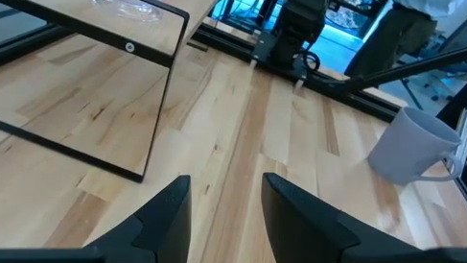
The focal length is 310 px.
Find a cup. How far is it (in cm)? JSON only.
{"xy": [418, 141], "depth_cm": 44.4}
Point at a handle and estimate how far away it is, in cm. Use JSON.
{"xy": [456, 164], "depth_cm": 44.3}
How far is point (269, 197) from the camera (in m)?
0.096
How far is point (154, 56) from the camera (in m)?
0.249
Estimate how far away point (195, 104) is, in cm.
49.0
